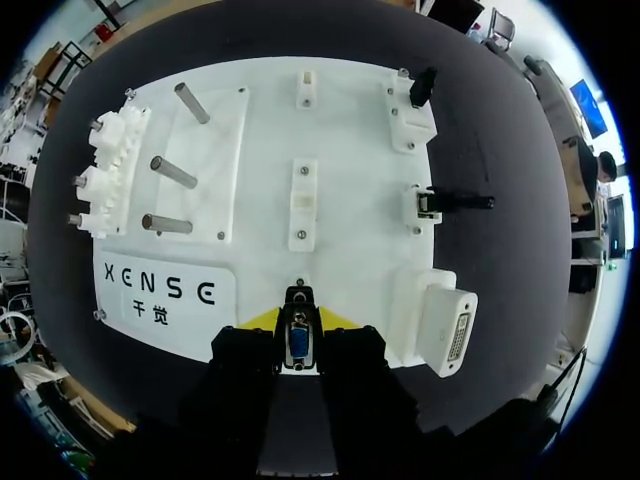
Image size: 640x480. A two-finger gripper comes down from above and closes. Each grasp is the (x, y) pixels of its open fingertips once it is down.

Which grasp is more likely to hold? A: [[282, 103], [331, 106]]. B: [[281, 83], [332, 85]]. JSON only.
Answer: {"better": "B", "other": "slips"}

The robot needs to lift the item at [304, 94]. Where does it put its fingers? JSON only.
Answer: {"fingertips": [[283, 89], [330, 90]]}

